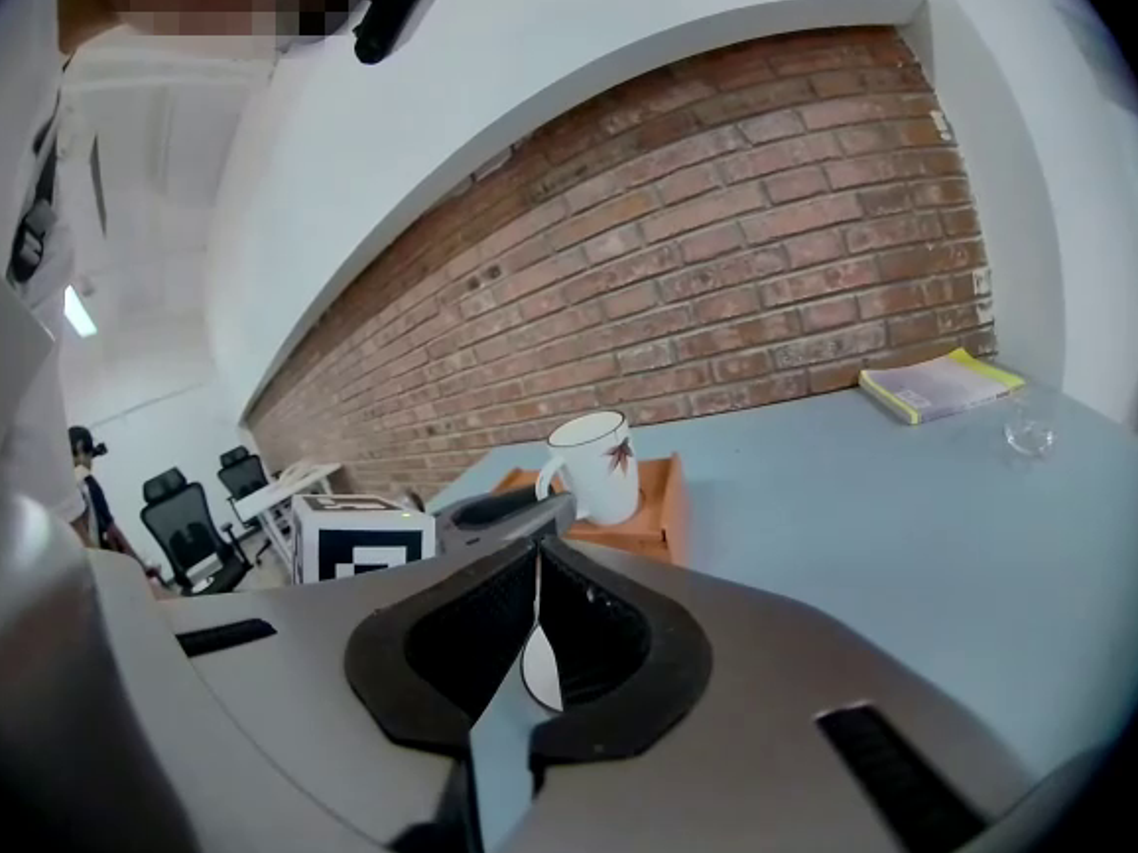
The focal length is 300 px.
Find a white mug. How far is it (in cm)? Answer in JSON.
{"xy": [597, 467], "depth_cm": 24.1}
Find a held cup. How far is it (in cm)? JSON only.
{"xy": [542, 668], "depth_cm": 20.2}
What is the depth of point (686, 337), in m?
0.527
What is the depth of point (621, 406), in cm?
63.5
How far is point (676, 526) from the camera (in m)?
0.244
